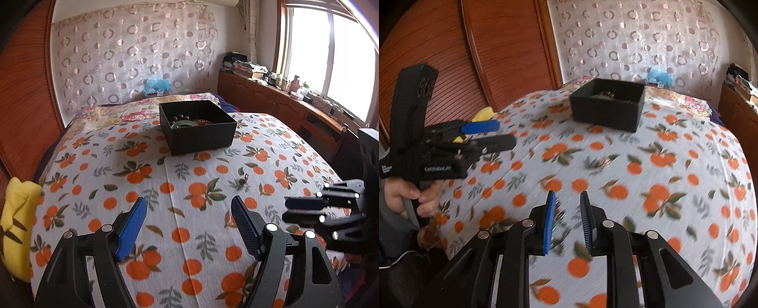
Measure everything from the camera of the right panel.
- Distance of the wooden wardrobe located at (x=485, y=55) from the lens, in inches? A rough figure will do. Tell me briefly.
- The estimated depth of the wooden wardrobe located at (x=485, y=55) from the camera is 25 in.
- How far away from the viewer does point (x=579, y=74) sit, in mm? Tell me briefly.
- Point (x=579, y=74) sits 2009 mm from the camera.
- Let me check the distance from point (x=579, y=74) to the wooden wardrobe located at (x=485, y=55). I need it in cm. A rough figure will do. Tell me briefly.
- The Euclidean distance from point (x=579, y=74) to the wooden wardrobe located at (x=485, y=55) measures 169 cm.
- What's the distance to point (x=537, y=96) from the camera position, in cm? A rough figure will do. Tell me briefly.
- In camera coordinates, point (x=537, y=96) has a depth of 44 cm.
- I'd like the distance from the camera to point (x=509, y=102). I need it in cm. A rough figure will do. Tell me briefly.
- From the viewpoint of this photo, point (x=509, y=102) is 96 cm away.
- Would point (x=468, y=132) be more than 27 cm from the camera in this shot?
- nope
